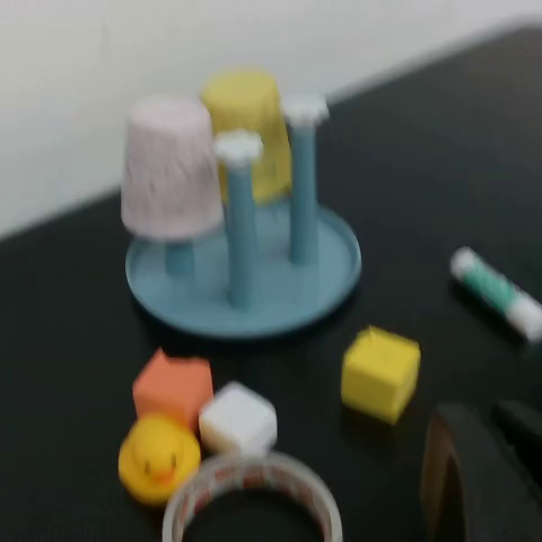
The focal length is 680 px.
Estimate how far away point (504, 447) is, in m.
0.095
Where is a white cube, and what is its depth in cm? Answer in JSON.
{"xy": [236, 422], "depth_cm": 40.1}
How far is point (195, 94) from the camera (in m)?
0.726
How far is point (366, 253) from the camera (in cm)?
58.6
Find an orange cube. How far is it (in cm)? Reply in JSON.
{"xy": [174, 386], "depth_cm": 41.9}
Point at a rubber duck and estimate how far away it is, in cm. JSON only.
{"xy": [159, 456], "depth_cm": 38.4}
